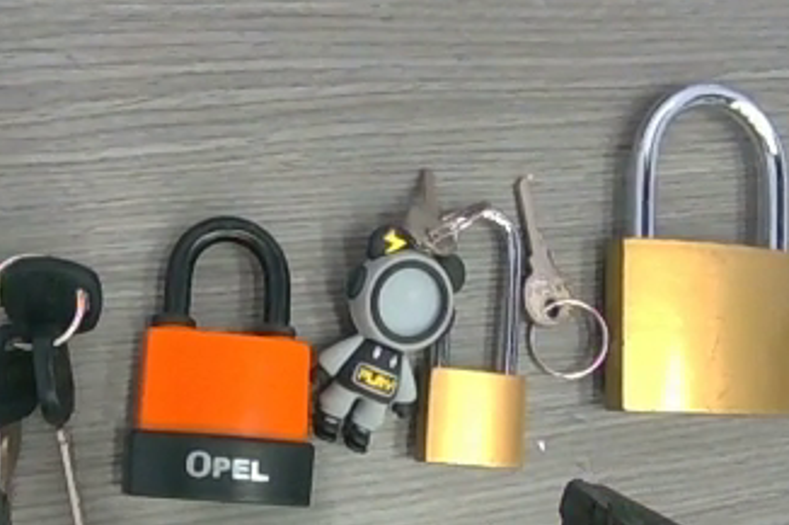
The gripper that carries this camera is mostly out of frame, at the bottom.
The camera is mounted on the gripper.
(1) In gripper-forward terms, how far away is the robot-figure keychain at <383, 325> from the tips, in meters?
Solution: 0.087
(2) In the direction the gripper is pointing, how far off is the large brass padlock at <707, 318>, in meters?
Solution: 0.109
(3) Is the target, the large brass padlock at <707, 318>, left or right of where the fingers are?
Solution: right
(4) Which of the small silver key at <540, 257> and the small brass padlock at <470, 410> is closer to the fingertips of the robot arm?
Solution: small brass padlock
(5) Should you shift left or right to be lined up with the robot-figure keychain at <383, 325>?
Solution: right
